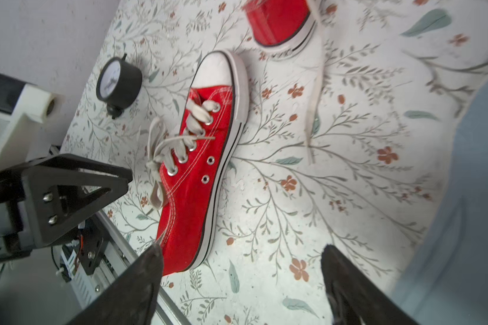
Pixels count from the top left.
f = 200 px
the white shoelace at [161, 146] sideways correction (mm; count right as positive)	-86
hand lateral shift for the small black round clock (mm; use signs: + is right)	-222
the shoe at [189, 159] from gripper fingertips (mm)	129
hand-cam up/down offset from the gripper axis to the small black round clock (mm; count down as positive)	-28
Fingers up or down in cam image for the red sneaker at [281, 18]	up
the red sneaker at [281, 18] side relative to gripper (left/right)	right
